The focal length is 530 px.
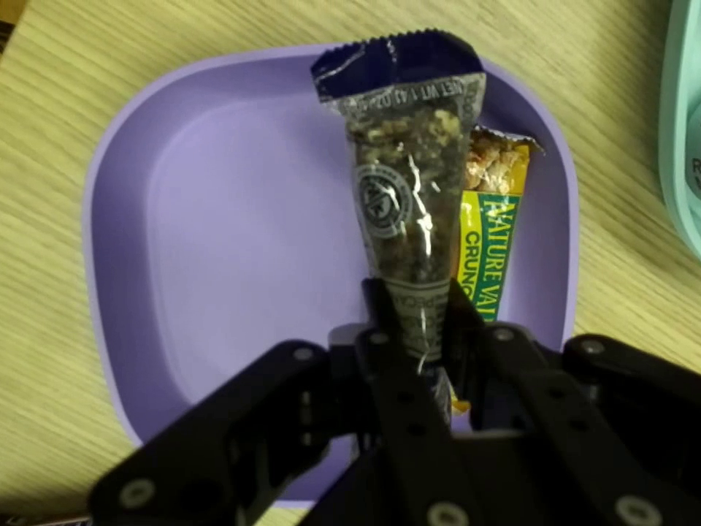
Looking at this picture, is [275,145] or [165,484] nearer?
[165,484]

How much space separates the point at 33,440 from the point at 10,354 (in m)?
0.04

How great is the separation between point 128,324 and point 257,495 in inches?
5.27

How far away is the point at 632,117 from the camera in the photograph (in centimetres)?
22.4

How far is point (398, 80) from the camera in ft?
0.45

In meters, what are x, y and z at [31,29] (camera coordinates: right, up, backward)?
(-0.123, 0.090, -0.196)

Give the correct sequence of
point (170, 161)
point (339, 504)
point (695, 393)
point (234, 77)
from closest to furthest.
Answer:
point (339, 504) → point (695, 393) → point (234, 77) → point (170, 161)

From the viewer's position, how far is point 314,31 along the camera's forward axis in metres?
0.20

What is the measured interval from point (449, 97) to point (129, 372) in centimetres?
16.5

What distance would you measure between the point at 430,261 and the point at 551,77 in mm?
115

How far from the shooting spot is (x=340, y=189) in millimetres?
220

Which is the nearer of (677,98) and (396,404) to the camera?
(396,404)

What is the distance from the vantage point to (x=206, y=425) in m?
0.10

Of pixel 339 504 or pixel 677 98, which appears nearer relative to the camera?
pixel 339 504

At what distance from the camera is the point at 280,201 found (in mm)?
220

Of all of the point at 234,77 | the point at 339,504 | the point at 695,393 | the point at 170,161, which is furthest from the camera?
the point at 170,161

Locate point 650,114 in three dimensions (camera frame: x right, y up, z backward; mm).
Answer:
(121, 60, -224)

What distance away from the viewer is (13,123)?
0.673ft

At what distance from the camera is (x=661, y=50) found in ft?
0.71

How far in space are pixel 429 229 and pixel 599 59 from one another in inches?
4.93

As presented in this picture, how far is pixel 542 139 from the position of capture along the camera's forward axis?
19.8 centimetres

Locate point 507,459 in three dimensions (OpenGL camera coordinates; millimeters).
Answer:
(26, -32, -90)

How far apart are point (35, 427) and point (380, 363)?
20.9 centimetres
